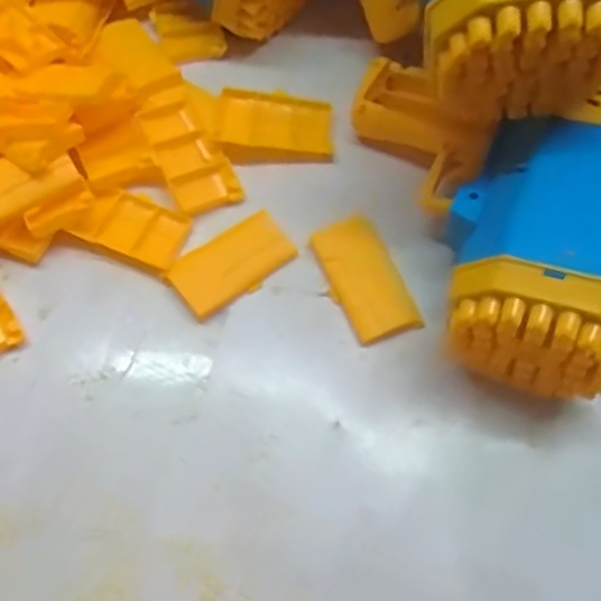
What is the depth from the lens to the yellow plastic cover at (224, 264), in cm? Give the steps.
Edge pixels: (180, 297), (283, 231)
Actual size across the view ≈ 6.3 cm
Apparent size = √((283 - 180)² + (297 - 231)²) = 122 px
Focal length ≈ 670 px
Depth = focal length × actual size / apparent size = 670 × 6.3 / 122 = 34.6 cm
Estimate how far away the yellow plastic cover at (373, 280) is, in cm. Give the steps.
Edge pixels: (335, 222), (391, 335)
Actual size across the view ≈ 6.3 cm
Apparent size = √((391 - 335)² + (335 - 222)²) = 126 px
Depth = focal length × actual size / apparent size = 670 × 6.3 / 126 = 33.5 cm
